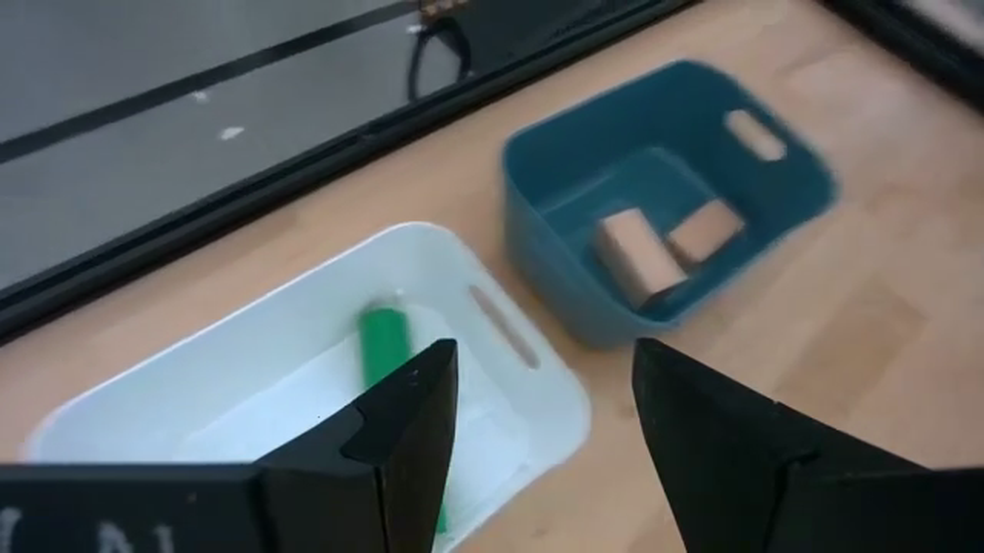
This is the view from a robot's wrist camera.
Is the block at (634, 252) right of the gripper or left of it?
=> Easy: right.
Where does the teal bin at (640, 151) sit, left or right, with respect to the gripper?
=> My answer: right.
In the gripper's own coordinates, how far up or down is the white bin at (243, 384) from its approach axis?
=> You'd move 89 millimetres down.
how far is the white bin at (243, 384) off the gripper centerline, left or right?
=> About 148 millimetres left.
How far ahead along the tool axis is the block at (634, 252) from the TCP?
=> Around 224 millimetres forward.
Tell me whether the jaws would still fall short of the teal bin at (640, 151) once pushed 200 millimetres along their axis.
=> Yes.
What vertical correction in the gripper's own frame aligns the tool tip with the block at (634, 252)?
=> Move the gripper 40 millimetres down.
